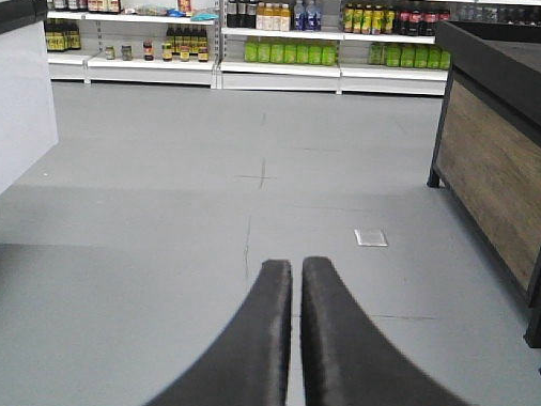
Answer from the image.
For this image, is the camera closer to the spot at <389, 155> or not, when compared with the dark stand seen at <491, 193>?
no

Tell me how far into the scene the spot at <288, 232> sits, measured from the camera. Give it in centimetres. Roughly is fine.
209 cm

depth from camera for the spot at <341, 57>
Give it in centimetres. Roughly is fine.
415 cm

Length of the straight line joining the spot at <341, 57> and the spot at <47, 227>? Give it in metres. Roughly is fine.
2.80 m

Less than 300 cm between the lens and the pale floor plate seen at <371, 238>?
yes

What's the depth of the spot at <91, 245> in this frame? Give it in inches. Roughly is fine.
78 in

